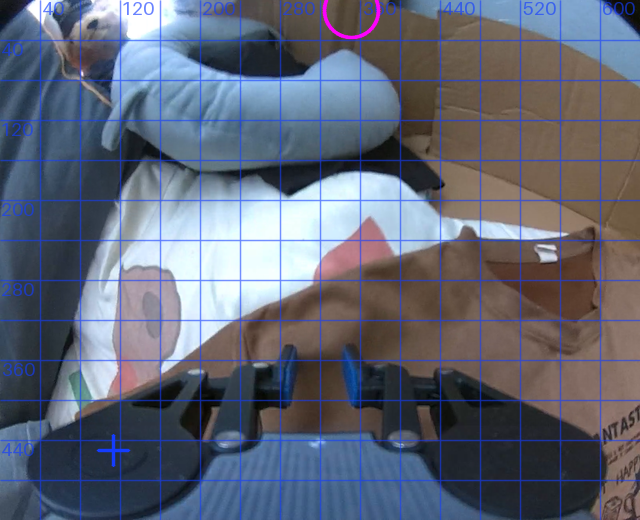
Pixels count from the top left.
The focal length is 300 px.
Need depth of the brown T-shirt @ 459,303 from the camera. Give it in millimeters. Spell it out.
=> one hundred ninety-eight millimetres
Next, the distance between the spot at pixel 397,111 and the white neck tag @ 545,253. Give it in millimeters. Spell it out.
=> one hundred ninety-five millimetres
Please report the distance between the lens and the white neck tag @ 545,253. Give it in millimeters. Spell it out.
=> two hundred seventeen millimetres
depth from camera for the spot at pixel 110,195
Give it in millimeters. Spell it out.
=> two hundred three millimetres
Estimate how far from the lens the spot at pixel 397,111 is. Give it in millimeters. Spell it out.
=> two hundred forty-six millimetres
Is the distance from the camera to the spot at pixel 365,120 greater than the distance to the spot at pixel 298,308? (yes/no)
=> yes
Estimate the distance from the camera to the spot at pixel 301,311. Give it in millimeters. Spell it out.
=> one hundred seventy-nine millimetres
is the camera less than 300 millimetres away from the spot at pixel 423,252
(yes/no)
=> yes
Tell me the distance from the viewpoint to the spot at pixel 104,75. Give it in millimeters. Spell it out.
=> two hundred seven millimetres
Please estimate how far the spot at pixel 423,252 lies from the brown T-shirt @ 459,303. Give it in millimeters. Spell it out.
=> forty-seven millimetres
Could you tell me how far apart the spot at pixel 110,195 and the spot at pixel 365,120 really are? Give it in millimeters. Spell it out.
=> two hundred twenty-nine millimetres
